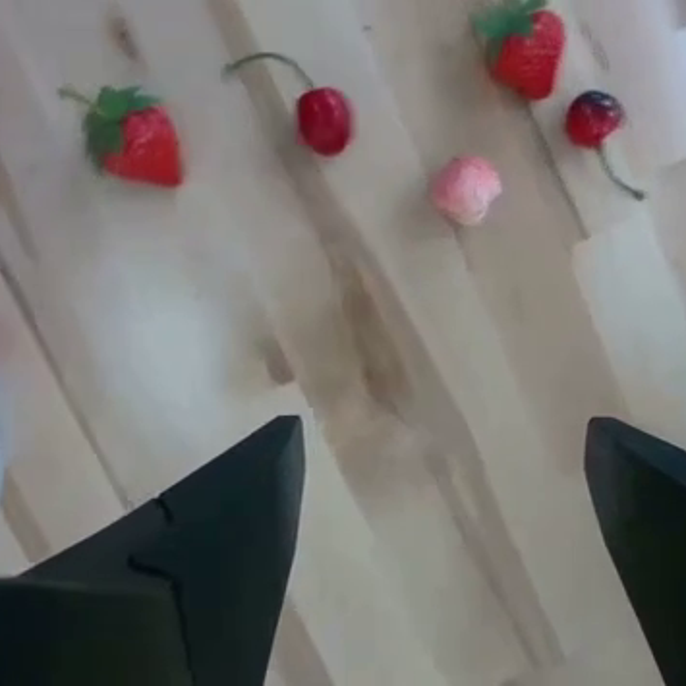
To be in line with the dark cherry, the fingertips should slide 2.7 inches right.
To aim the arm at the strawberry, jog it 4.2 inches left and 1.7 inches up.
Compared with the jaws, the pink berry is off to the right.
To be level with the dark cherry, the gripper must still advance 7.3 inches.
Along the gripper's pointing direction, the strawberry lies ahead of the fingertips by 5.6 inches.
